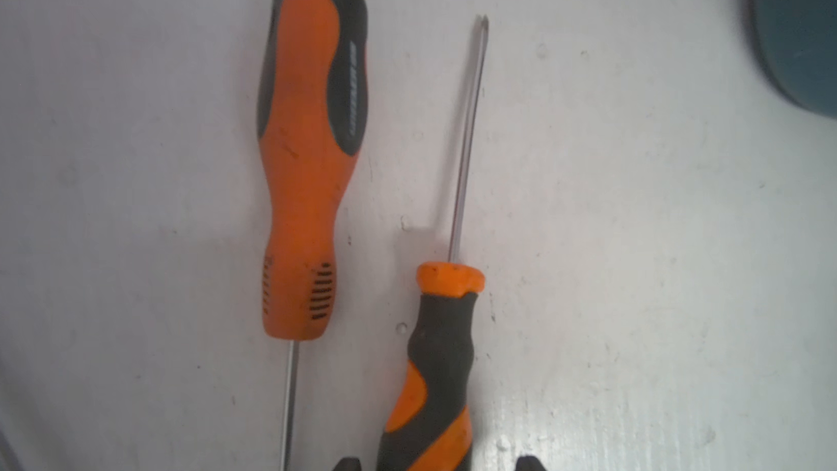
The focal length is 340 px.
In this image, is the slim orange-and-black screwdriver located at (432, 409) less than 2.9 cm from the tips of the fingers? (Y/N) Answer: Y.
